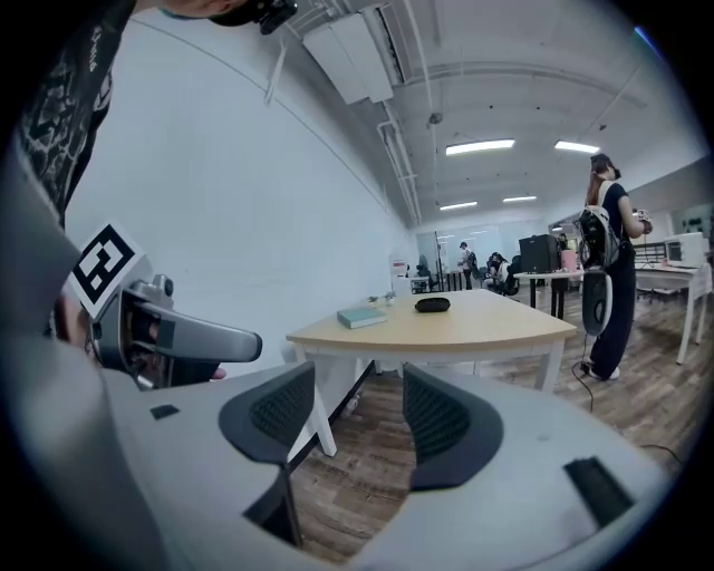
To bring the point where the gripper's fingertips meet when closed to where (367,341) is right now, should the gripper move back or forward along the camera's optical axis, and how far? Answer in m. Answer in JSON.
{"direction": "forward", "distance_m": 0.408}

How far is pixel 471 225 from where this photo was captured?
15.232 ft

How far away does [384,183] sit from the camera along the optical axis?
3340 millimetres

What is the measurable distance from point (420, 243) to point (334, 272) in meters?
4.958

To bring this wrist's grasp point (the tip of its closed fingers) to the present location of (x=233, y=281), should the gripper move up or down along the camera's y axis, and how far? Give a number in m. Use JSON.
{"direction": "up", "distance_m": 0.050}

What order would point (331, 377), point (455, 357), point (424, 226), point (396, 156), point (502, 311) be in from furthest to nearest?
point (424, 226), point (396, 156), point (331, 377), point (502, 311), point (455, 357)

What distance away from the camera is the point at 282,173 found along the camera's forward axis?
80.7cm

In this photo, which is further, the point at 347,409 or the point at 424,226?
the point at 424,226

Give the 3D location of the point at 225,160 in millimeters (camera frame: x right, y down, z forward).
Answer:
(-550, -505, 502)

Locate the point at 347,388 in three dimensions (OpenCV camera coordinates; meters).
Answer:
(-0.076, 0.821, 1.145)

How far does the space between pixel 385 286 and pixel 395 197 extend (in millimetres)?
3031

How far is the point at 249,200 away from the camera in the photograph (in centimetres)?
62.1

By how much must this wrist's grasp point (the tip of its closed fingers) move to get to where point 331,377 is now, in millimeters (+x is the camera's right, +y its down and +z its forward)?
(-159, 576, 888)

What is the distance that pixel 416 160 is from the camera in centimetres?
342.6

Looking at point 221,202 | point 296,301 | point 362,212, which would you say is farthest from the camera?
point 362,212

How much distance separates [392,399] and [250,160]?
174.7 cm

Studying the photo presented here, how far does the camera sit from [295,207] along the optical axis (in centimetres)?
89.1

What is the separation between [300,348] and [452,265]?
5.393 m

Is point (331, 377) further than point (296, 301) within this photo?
Yes

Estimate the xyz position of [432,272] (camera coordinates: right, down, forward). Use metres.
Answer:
(2.453, -0.264, 5.233)

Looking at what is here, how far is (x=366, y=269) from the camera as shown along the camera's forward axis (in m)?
1.786

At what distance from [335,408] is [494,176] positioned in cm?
630.5

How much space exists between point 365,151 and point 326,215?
2147 mm

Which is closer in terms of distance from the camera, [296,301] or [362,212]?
[296,301]

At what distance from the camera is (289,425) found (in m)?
0.064

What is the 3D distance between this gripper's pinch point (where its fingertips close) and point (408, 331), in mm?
494

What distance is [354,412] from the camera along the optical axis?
102.4cm
